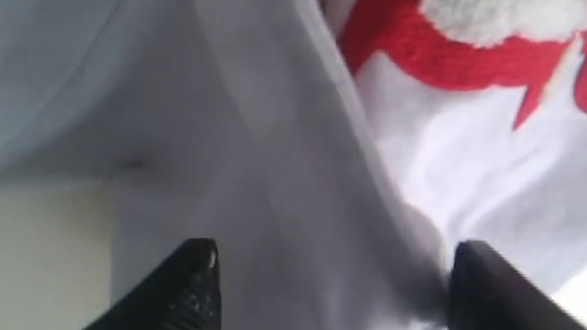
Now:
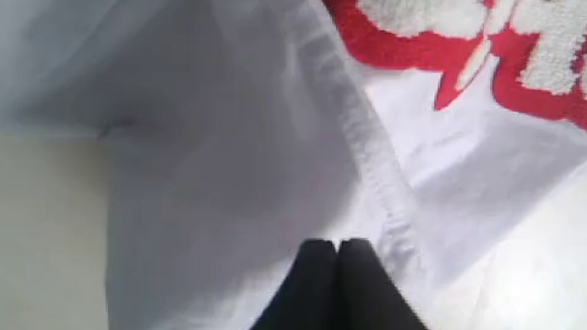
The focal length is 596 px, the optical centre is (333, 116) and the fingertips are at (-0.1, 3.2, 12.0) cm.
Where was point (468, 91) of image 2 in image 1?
[547, 100]
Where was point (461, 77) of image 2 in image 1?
[547, 87]
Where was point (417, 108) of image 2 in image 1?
[493, 131]
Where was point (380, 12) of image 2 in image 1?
[451, 17]
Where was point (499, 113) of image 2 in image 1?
[582, 121]
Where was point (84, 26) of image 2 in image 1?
[67, 56]
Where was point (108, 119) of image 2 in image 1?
[114, 163]
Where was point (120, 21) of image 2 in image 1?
[114, 50]
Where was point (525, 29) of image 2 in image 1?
out of view
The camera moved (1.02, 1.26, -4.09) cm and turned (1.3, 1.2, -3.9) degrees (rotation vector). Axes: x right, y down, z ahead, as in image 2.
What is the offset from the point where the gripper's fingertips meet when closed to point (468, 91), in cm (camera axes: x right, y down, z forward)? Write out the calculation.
In image 1: (547, 100)
Lens distortion: small
With the camera's turn undone = (547, 100) rotated by (-1.3, -1.2, 3.9) degrees = (533, 128)
Disparity in x = 533 - 468 = 65 px
Pixels from centre = 533 - 333 = 200 px
Depth = (focal length * move right - pixels from centre * move ahead) / disparity = (596 * 1.02 - 200 * (-4.09)) / 65 = (607.92 - (-818)) / 65 = 1425.92 / 65 = 21.9 cm
Right of the camera = (x - centre x) * depth / focal length = (468 - 333) * 21.9 / 596 = 5.0 cm
Down from the camera = (y - centre y) * depth / focal length = (91 - 116) * 21.9 / 596 = -0.9 cm
From the fingertips = (right, down, depth) - fingertips = (5.0, -0.9, 21.9) - (-0.1, 3.2, 12.0) = (5.1, -4.1, 9.9) cm
Would the fingertips close on that exact spot? no
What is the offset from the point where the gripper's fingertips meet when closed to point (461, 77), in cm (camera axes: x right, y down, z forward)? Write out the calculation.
In image 1: (547, 87)
Lens distortion: small
With the camera's turn undone = (547, 87) rotated by (-1.3, -1.2, 3.9) degrees = (534, 115)
Disparity in x = 534 - 461 = 73 px
Pixels from centre = 534 - 333 = 201 px
Depth = (focal length * move right - pixels from centre * move ahead) / disparity = (596 * 1.02 - 201 * (-4.09)) / 73 = (607.92 - (-822.09)) / 73 = 1430.01 / 73 = 19.6 cm
Right of the camera = (x - centre x) * depth / focal length = (461 - 333) * 19.6 / 596 = 4.2 cm
Down from the camera = (y - centre y) * depth / focal length = (77 - 116) * 19.6 / 596 = -1.3 cm
From the fingertips = (right, down, depth) - fingertips = (4.2, -1.3, 19.6) - (-0.1, 3.2, 12.0) = (4.3, -4.5, 7.6) cm
Would the fingertips close on that exact spot? no
